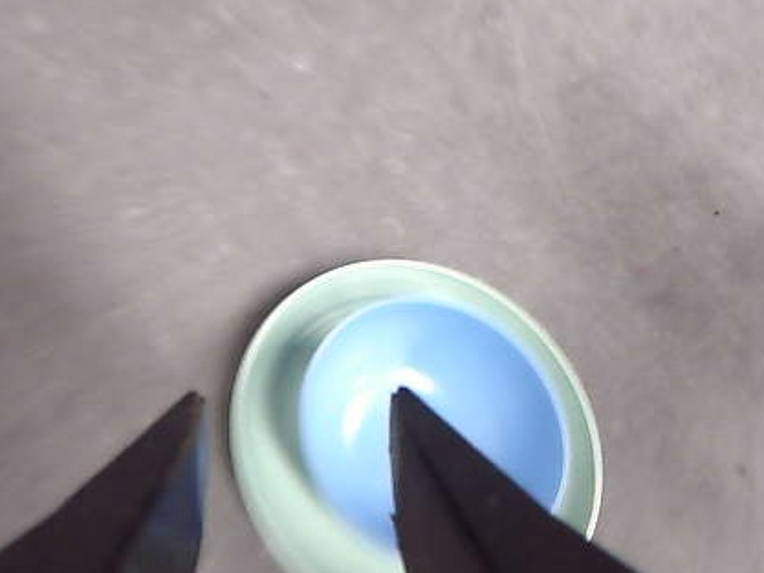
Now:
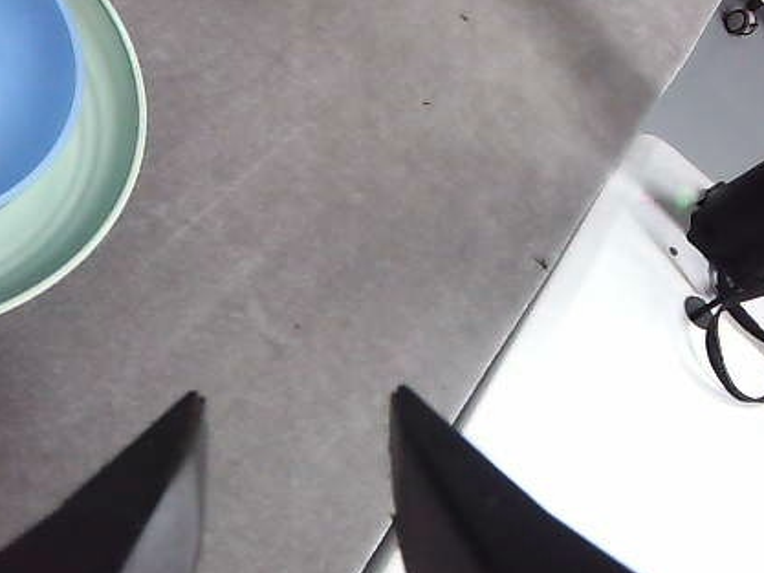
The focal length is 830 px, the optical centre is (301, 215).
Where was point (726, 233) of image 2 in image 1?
out of view
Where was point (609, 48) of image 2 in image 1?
out of view
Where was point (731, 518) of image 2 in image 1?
out of view
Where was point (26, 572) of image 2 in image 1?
on the gripper
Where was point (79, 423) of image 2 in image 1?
out of view
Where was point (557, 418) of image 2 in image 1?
out of view
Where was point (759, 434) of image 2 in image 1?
out of view
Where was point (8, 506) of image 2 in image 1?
out of view
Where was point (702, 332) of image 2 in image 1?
out of view
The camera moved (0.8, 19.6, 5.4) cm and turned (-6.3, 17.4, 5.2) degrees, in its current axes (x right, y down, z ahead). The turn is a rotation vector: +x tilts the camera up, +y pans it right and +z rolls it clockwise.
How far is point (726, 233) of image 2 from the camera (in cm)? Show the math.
Same point in image 1: out of view, so can't triangulate
Estimated depth ≈ 47.8 cm
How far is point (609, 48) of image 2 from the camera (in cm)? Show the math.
Same point in image 1: out of view, so can't triangulate
Estimated depth ≈ 55.4 cm
